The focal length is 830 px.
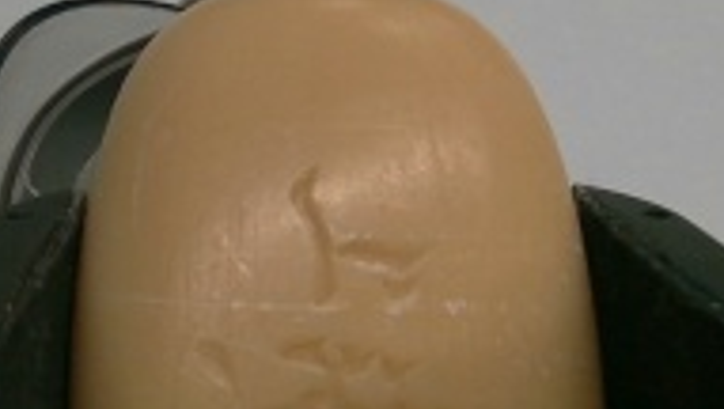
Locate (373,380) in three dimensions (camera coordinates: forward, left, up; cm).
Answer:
(7.8, -0.1, -1.7)

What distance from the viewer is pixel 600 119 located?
0.673 feet

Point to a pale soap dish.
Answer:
(54,119)

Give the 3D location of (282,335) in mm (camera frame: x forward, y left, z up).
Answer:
(78, 8, -12)

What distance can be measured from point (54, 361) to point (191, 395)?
1.5cm

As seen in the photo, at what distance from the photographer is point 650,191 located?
0.198 m

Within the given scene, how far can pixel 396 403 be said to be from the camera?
0.079m

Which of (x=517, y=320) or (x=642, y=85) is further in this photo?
(x=642, y=85)

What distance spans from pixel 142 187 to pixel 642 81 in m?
0.160

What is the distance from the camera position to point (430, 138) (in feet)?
0.293

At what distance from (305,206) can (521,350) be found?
1.01 inches

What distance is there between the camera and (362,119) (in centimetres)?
8.8

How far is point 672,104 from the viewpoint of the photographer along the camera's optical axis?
0.693ft

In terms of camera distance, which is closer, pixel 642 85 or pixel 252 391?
pixel 252 391

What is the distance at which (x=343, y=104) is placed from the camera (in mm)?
88

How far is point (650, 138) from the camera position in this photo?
0.205m

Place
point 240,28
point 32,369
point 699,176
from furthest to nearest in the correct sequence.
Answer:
point 699,176, point 240,28, point 32,369
